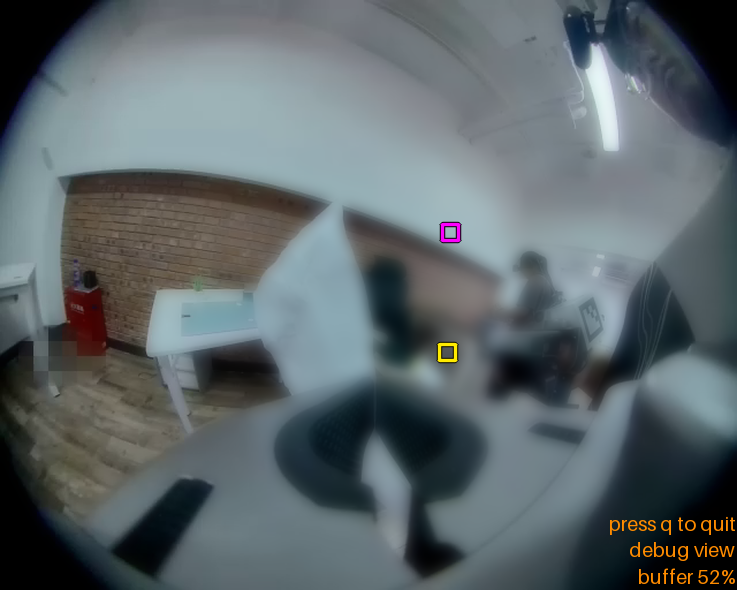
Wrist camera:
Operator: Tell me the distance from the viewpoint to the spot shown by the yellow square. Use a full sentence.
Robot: The camera sees the spot shown by the yellow square at a depth of 7.7 ft.
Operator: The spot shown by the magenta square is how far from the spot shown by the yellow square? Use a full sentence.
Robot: The spot shown by the magenta square lies at a distance from the spot shown by the yellow square of about 5.5 ft.
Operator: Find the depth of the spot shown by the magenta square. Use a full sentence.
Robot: From the lens, the spot shown by the magenta square is about 5.3 ft away.
